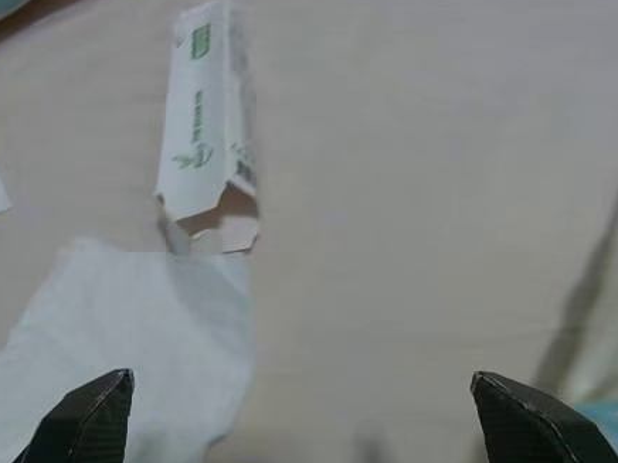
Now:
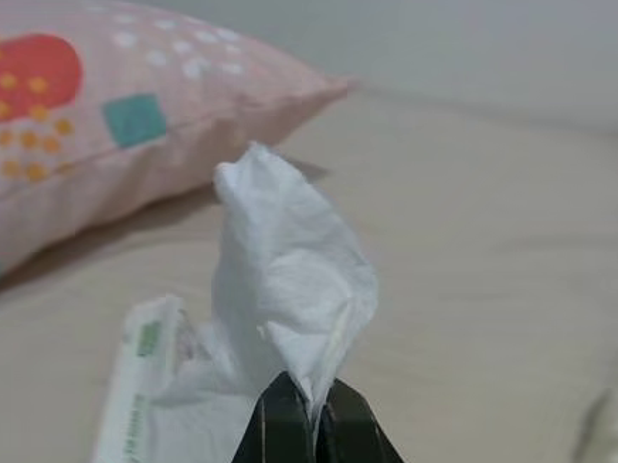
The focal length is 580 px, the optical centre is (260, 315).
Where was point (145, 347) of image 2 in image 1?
[199, 50]
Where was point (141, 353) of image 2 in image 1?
[195, 56]
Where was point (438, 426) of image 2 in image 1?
[504, 126]
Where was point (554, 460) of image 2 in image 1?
out of view
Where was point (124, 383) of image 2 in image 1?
[181, 85]
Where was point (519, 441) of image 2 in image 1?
[588, 137]
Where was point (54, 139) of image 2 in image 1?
out of view
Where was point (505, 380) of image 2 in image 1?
[577, 82]
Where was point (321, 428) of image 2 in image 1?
on the gripper
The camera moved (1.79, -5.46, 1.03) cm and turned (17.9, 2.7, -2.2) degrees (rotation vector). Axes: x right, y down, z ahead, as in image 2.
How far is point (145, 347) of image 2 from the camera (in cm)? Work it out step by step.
Match in image 1: (199, 50)
Lens distortion: small
Corrected for the turn = (199, 50) rotated by (-17.9, -2.7, 2.2) degrees = (184, 244)
Shift in y = 244 - 347 = -103 px
Pixels from centre = 244 - 315 = -71 px
Depth = (focal length · move down - pixels from centre · move ahead) / shift = (580 · (-5.46) - (-71) · 1.03) / (-103) = (-3166.8 - (-73.13)) / (-103) = -3093.67 / (-103) = 30.0 cm
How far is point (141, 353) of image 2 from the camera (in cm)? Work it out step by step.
Match in image 1: (195, 56)
Lens distortion: small
Corrected for the turn = (195, 56) rotated by (-17.9, -2.7, 2.2) degrees = (179, 249)
Shift in y = 249 - 353 = -104 px
Pixels from centre = 249 - 315 = -66 px
Depth = (focal length · move down - pixels from centre · move ahead) / shift = (580 · (-5.46) - (-66) · 1.03) / (-104) = (-3166.8 - (-67.98)) / (-104) = -3098.82 / (-104) = 29.8 cm
